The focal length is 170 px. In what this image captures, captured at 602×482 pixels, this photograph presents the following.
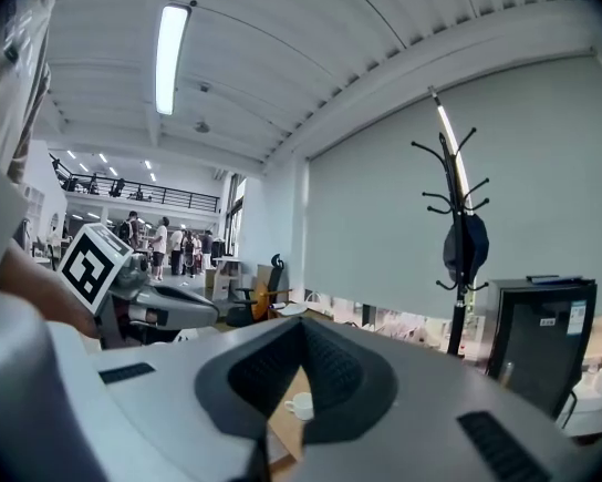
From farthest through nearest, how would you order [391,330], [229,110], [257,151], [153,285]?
[257,151] > [229,110] > [391,330] > [153,285]

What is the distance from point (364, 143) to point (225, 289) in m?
3.171

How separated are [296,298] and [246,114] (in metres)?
2.532

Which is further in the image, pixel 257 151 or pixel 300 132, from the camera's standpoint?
pixel 257 151

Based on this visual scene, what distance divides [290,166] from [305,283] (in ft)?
5.596

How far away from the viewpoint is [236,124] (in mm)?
2021

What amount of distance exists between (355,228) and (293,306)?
96.1 cm

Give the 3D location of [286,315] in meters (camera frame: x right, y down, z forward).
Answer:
(-0.127, 0.628, 1.343)

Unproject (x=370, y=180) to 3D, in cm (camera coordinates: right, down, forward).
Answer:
(67.4, -59.3, 149.3)

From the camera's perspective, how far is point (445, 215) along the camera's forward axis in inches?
37.24

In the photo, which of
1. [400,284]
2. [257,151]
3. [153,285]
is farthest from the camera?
[257,151]

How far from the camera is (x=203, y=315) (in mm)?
171

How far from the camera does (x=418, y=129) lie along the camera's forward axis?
108.5 cm

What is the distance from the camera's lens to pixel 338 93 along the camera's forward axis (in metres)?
1.517

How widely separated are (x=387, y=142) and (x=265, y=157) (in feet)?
7.585

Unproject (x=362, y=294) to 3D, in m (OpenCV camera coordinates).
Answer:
(0.564, 0.493, 1.447)

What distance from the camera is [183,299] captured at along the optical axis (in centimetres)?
18.0

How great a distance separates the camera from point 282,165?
257.8 centimetres

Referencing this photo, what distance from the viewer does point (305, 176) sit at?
233.4 cm

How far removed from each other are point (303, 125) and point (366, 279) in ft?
6.867

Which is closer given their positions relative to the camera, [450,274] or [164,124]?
[450,274]

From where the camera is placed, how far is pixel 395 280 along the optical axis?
121.4 centimetres
